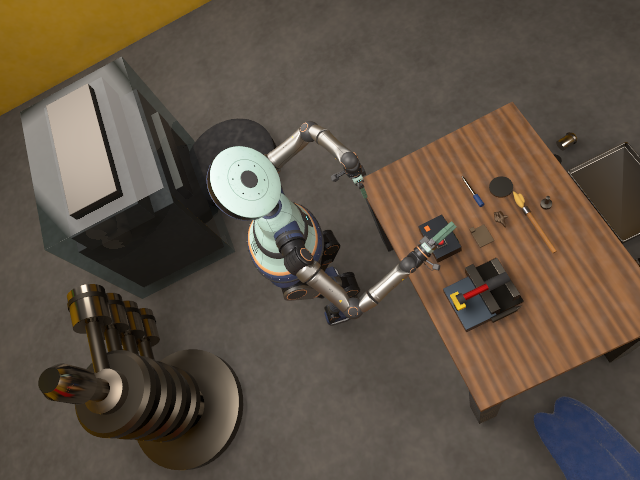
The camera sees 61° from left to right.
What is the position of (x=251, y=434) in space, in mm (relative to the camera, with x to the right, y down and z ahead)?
(-397, 1127, 3117)

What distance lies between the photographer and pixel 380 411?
2.982 m

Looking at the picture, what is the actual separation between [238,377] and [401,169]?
5.284 ft

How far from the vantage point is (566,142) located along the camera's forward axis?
3.221 m

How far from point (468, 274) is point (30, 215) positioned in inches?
137.38

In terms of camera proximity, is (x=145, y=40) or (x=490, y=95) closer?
(x=490, y=95)

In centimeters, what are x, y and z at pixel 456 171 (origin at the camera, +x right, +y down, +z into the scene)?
(64.7, -32.5, 255.1)

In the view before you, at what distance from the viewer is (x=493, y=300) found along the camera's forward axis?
219.9 centimetres

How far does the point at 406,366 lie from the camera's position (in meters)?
3.037

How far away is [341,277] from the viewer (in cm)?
279.3

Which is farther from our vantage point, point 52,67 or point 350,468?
point 52,67

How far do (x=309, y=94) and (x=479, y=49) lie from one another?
4.016 feet

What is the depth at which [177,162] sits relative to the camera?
3.190 meters

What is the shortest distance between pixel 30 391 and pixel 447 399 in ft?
8.935

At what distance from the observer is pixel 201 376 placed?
3.192 metres

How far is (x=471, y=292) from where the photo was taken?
216.1cm

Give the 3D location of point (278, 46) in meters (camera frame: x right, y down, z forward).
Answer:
(-0.324, -1.509, 4.198)

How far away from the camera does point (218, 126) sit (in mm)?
3815

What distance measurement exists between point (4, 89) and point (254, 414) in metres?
3.518

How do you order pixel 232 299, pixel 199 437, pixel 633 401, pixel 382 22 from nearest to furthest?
pixel 633 401, pixel 199 437, pixel 232 299, pixel 382 22

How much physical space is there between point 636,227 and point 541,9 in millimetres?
1689

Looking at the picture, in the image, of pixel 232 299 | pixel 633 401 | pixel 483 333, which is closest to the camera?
pixel 483 333
